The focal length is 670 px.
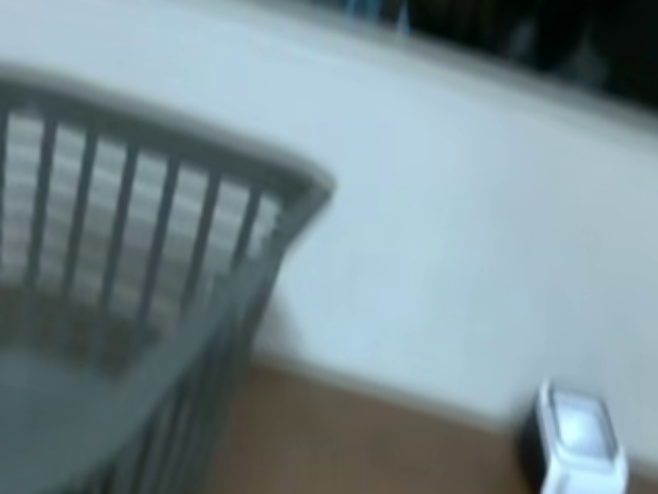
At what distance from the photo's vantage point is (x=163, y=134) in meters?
0.546

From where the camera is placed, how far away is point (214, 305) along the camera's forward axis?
0.972 ft

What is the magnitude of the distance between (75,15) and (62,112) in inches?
7.66

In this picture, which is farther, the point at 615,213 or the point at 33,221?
the point at 615,213

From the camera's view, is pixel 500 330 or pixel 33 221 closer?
pixel 33 221

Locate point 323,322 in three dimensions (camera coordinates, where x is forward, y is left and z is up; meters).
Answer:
(0.772, 0.004, -0.087)

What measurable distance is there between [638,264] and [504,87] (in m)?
0.241

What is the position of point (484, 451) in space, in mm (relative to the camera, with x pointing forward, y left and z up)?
(721, -174, -228)

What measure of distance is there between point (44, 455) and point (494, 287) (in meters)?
0.603

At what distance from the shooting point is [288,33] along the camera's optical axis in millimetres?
672

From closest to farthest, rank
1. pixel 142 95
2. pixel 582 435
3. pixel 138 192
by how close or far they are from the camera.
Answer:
pixel 138 192, pixel 582 435, pixel 142 95

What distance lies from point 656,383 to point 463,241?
289 millimetres

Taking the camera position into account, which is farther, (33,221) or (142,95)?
(142,95)

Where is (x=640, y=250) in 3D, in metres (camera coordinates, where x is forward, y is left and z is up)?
(0.694, -0.335, -0.003)

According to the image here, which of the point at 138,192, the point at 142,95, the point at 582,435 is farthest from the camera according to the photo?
the point at 142,95

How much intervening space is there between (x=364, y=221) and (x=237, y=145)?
223 mm

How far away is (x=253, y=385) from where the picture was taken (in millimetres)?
729

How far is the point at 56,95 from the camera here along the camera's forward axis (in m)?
0.546

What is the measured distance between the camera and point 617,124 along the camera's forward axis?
25.84 inches

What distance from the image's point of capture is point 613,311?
720 mm

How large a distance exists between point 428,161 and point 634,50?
22.7 centimetres

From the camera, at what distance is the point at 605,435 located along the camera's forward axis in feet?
2.202

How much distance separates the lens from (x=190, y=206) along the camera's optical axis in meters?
0.558
